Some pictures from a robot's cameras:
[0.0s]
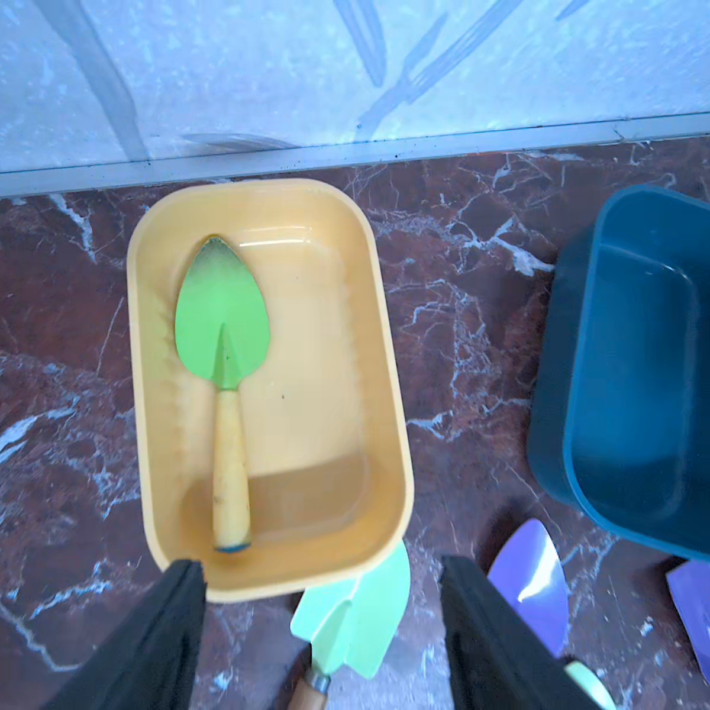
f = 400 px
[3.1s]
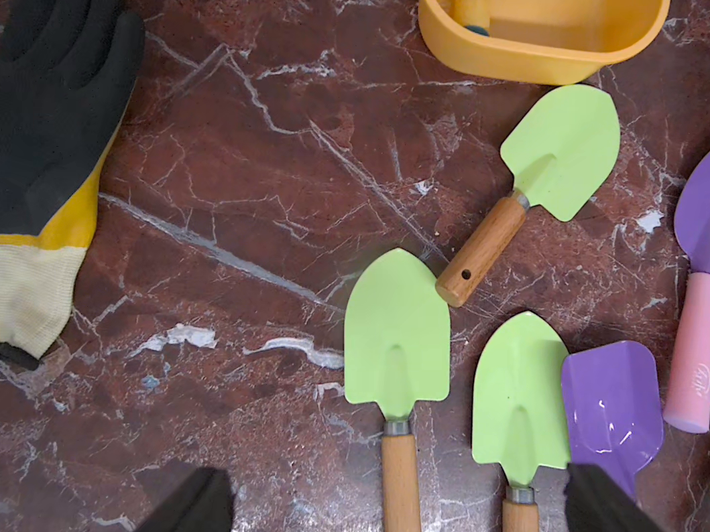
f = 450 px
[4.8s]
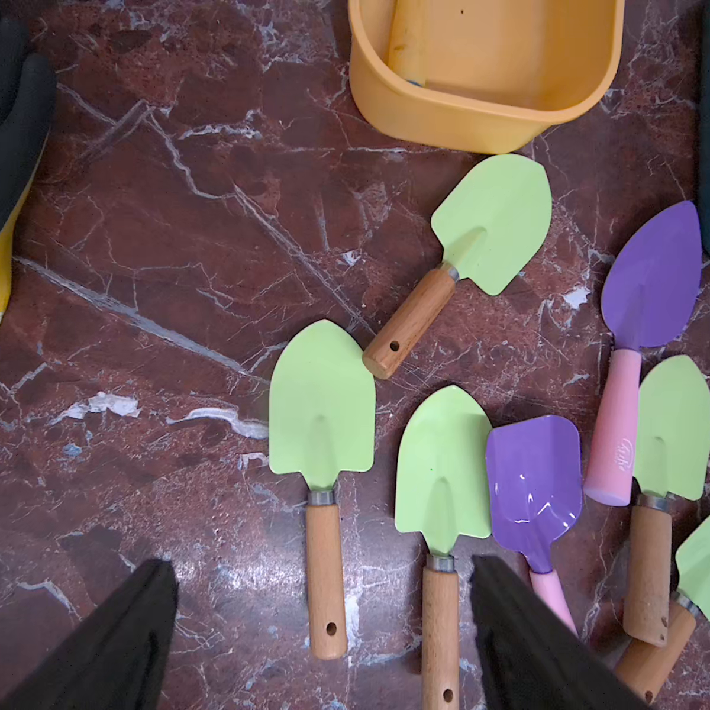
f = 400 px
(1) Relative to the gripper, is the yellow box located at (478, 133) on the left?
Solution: no
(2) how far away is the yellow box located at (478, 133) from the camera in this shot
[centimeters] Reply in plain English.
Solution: It's 25.3 cm away.
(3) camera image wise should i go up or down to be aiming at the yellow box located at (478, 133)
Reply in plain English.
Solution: It has to go up to point at the yellow box located at (478, 133).
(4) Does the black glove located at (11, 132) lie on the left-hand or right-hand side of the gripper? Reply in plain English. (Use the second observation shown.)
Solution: Left, judging by the image.
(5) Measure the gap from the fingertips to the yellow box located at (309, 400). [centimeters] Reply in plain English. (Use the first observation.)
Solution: Estimated at 21.8 cm.
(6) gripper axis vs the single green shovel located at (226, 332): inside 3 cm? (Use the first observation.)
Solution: no
